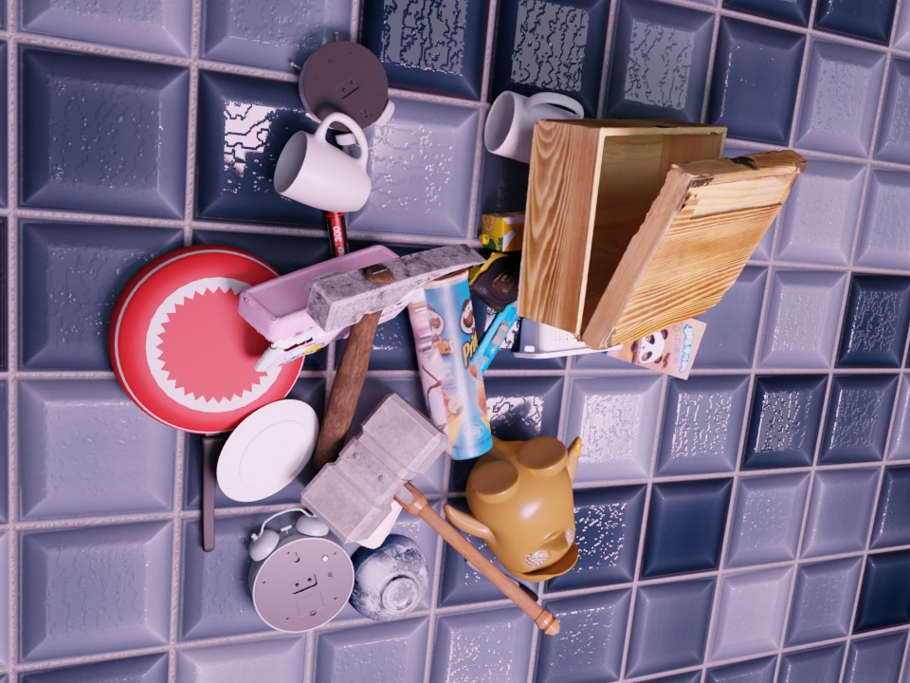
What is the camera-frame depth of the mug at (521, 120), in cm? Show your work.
Edges: (486, 117), (584, 117)
True size parallel to the image plane ≈ 11.6 cm
Size in pixels = 584 - 486 = 98 px
Focal length ≈ 870 px
Depth = focal length · true size / size in pixels = 870 · 11.6 / 98 = 103.0 cm
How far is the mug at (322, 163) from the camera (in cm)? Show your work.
Edges: (333, 112), (334, 212)
True size parallel to the image plane ≈ 10.9 cm
Size in pixels = √((334 - 333)² + (212 - 112)²) = 100 px
Depth = focal length · true size / size in pixels = 870 · 10.9 / 100 = 94.8 cm
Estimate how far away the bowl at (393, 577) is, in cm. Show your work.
Edges: (390, 534), (390, 620)
True size parallel to the image plane ≈ 11.0 cm
Size in pixels = 620 - 534 = 86 px
Depth = focal length · true size / size in pixels = 870 · 11.0 / 86 = 111.3 cm
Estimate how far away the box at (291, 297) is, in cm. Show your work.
Edges: (237, 312), (396, 254)
True size parallel to the image plane ≈ 18.6 cm
Size in pixels = √((396 - 237)² + (312 - 254)²) = 169 px
Depth = focal length · true size / size in pixels = 870 · 18.6 / 169 = 95.8 cm
